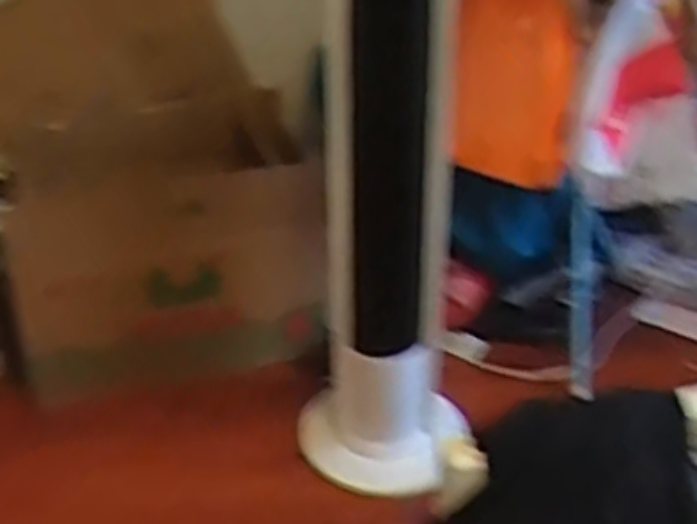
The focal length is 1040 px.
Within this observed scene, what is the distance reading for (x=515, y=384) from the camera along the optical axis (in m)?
2.164

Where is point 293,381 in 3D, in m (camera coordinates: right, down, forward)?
(-0.109, 0.234, 2.052)

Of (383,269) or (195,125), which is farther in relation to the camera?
(195,125)

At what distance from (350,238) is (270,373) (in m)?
0.407

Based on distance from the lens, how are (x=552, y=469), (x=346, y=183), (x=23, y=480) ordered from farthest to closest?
(x=23, y=480), (x=346, y=183), (x=552, y=469)

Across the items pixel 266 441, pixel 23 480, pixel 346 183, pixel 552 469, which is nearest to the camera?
pixel 552 469

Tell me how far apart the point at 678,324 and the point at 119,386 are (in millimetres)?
1251

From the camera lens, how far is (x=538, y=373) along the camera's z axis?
2159mm

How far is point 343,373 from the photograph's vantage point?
1877mm

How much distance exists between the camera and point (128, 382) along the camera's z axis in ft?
6.750

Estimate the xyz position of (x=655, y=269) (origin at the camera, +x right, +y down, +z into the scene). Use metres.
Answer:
(0.716, 0.016, 2.484)

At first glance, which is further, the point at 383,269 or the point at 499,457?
the point at 383,269

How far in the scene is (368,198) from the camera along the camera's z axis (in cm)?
171.1

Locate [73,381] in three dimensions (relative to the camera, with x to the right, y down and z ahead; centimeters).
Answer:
(-56.1, 24.3, 209.8)

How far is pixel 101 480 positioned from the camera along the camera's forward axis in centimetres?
219.5

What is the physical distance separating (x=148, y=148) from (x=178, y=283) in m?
0.319

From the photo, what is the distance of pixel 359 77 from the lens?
1621mm

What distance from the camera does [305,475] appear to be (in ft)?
6.359

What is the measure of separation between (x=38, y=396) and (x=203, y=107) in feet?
2.280

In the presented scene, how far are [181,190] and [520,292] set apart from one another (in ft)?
2.607

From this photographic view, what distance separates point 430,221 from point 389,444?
44.0 centimetres

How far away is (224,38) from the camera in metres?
2.164
